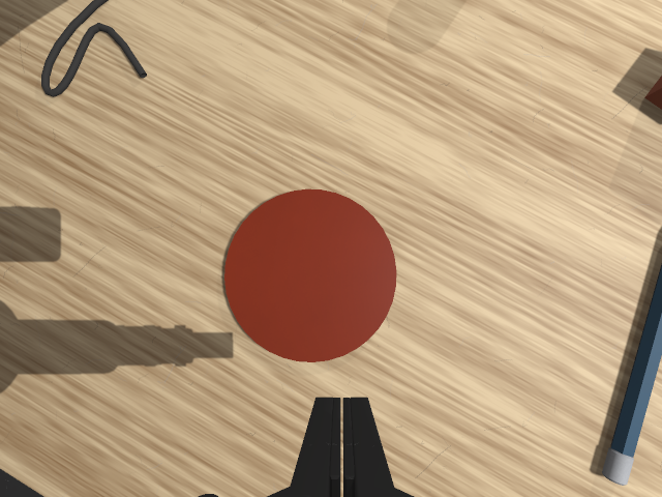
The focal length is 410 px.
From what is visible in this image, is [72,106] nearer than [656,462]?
No

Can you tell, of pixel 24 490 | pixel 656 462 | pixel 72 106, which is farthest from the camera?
pixel 24 490

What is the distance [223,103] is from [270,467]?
0.20 m

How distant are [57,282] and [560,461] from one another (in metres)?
0.29

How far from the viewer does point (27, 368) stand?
22.9 centimetres

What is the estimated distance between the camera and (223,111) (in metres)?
0.23

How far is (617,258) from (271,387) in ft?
0.65

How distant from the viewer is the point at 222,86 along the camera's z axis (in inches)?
9.07

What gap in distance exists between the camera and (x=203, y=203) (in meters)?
0.23

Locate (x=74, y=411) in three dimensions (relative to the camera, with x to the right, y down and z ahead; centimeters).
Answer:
(-14.3, 9.1, 22.7)

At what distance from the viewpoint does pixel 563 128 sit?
219 mm

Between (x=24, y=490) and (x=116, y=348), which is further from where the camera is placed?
(x=24, y=490)

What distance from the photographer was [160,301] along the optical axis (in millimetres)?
227

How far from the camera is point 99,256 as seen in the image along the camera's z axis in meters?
0.23

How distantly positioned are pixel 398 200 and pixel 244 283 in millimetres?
95

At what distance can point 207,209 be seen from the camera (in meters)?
0.23

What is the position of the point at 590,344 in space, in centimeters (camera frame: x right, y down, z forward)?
(13.6, 5.0, 21.3)
